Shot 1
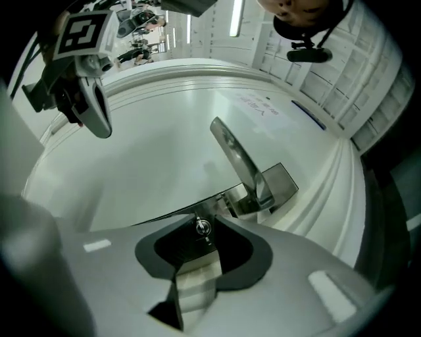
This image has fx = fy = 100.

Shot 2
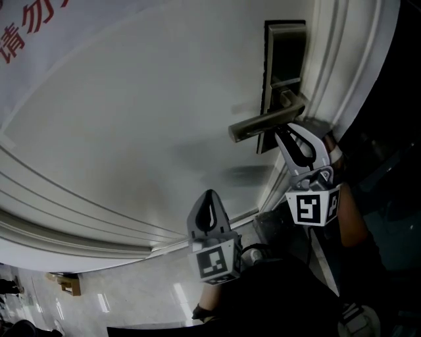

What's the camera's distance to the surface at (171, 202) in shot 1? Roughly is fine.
14 cm.

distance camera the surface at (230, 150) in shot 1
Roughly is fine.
12 cm.

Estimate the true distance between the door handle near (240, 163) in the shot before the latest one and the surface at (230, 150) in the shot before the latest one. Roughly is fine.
2 cm.

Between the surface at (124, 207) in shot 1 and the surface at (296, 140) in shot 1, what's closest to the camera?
The surface at (124, 207) in shot 1.

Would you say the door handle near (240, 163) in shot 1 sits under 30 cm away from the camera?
Yes.

